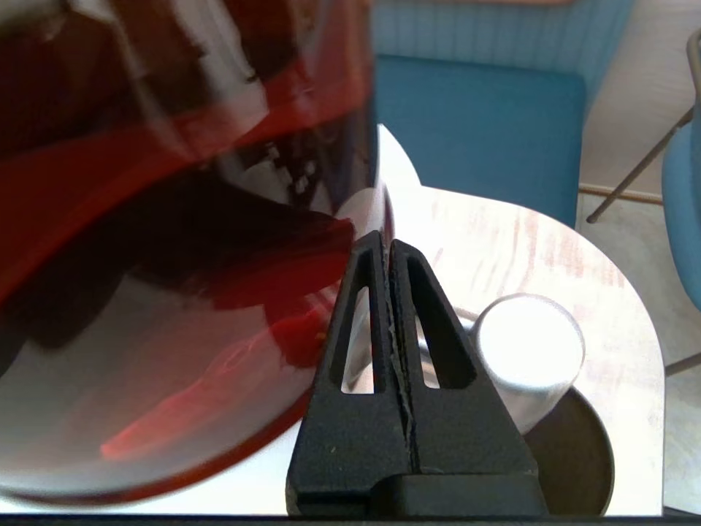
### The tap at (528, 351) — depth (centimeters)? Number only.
10.5

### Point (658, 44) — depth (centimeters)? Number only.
97.9

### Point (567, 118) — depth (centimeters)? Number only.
98.9

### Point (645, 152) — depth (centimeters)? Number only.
119.0

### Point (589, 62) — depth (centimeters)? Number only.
103.3

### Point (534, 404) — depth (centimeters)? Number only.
10.6

